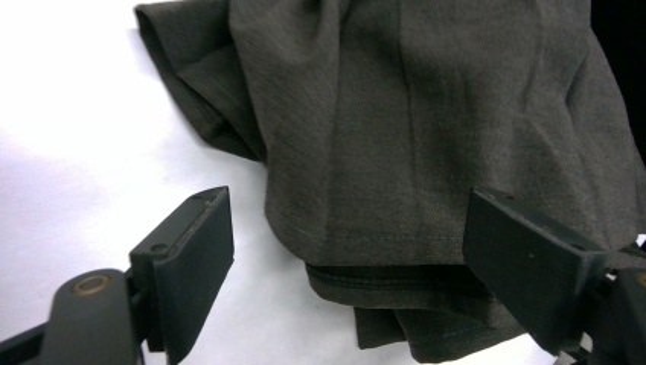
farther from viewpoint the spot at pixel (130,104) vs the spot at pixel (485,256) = spot at pixel (130,104)
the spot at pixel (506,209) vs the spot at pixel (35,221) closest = spot at pixel (506,209)
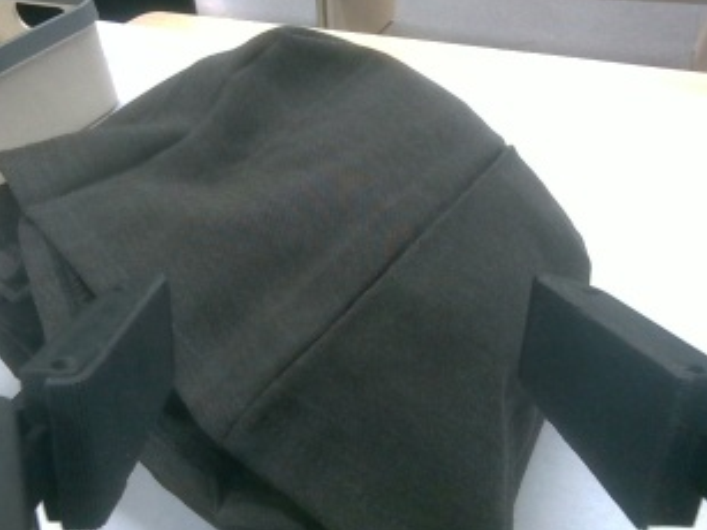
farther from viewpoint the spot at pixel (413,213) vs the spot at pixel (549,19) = spot at pixel (549,19)
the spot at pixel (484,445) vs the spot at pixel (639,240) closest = spot at pixel (484,445)
